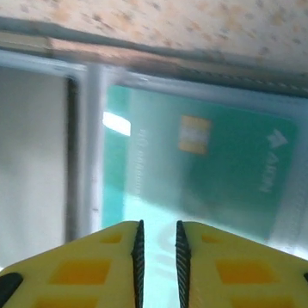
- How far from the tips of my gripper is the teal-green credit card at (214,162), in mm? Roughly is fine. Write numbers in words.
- twenty-six millimetres
